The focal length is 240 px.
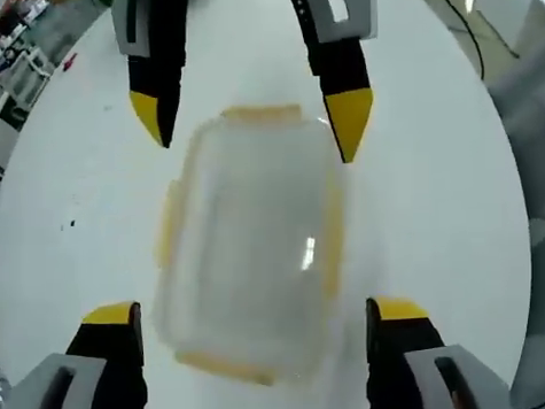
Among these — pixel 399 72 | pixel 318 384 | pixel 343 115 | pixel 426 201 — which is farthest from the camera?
pixel 399 72

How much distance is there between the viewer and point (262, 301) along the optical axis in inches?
7.78

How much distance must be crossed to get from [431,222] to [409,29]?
0.306 meters

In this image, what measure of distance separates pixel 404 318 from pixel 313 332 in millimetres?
122

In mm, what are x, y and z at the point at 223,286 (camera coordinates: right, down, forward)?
(-43, 74, 207)

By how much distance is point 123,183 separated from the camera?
0.875ft

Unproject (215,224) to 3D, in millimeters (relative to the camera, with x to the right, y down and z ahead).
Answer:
(-54, 19, 227)

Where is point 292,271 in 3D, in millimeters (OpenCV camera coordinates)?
(17, 57, 201)

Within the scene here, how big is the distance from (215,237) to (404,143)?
0.209 m

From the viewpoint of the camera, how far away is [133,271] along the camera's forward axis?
0.746 feet

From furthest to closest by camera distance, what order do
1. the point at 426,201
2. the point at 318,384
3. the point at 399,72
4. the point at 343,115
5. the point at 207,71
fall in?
the point at 207,71, the point at 399,72, the point at 426,201, the point at 318,384, the point at 343,115

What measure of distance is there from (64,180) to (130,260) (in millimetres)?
229

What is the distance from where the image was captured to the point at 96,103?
13.57 inches

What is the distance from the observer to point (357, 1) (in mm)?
61

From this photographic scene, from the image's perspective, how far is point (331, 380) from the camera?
16.4cm

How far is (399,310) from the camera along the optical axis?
84mm

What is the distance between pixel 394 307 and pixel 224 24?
457 millimetres

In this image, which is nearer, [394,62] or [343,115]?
[343,115]

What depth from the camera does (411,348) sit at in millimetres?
58

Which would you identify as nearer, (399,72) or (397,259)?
(397,259)

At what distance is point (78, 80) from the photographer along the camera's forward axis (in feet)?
1.358

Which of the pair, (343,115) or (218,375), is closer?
(343,115)

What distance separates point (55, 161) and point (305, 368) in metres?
0.522
